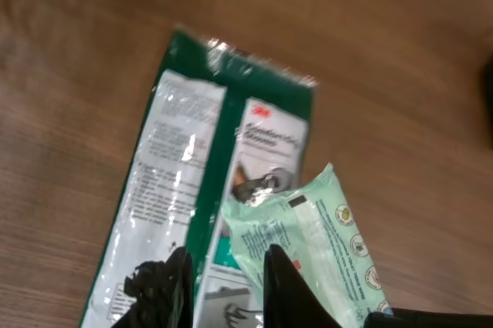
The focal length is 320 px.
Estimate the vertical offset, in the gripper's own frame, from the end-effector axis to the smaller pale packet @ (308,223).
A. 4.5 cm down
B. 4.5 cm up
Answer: A. 4.5 cm down
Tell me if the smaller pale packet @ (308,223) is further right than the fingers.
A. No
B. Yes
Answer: B. Yes
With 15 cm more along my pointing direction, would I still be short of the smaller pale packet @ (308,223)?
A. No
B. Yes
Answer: A. No
